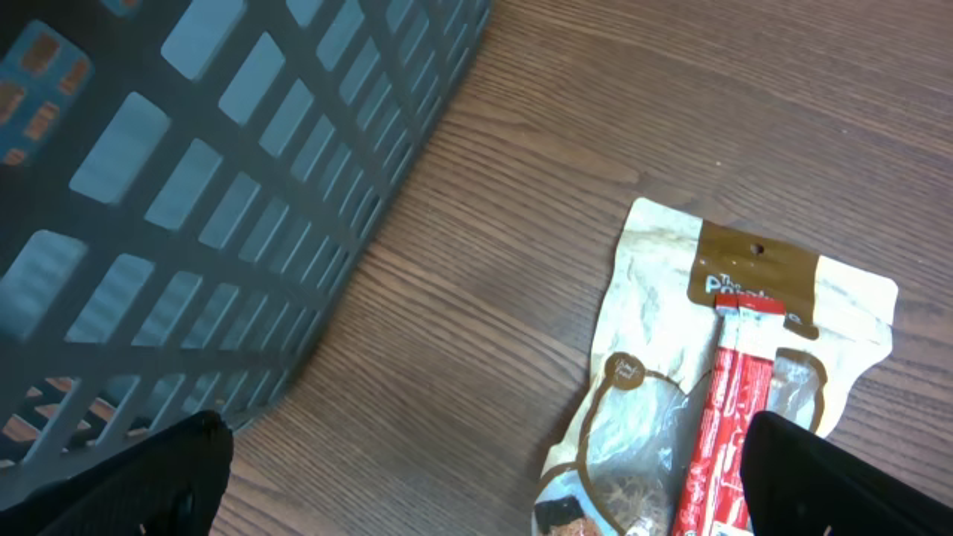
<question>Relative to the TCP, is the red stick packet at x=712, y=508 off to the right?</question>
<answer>yes</answer>
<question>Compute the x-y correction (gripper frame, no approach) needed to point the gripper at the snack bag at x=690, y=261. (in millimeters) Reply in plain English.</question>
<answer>To line the gripper up with the snack bag at x=690, y=261 in its own frame, it should move 128 mm right and 51 mm down.</answer>
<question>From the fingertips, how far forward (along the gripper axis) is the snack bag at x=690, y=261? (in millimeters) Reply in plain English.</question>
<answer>Only counting the approach direction, the snack bag at x=690, y=261 is forward of the fingertip plane by 193 mm.</answer>
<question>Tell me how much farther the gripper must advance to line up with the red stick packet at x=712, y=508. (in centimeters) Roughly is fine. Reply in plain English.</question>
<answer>Measured along the approach axis, the fingertips are short of the red stick packet at x=712, y=508 by 9 cm.</answer>
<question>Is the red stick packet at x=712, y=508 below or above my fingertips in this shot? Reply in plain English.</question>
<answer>The red stick packet at x=712, y=508 appears below the fingertips in the shot.</answer>
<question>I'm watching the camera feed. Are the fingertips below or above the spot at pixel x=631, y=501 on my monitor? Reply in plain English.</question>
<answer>The fingertips appear above the spot at pixel x=631, y=501 in the picture.</answer>
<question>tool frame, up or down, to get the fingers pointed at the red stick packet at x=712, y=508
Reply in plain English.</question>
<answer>To aim directly at the red stick packet at x=712, y=508, the end effector must shift, in its own frame, down.</answer>
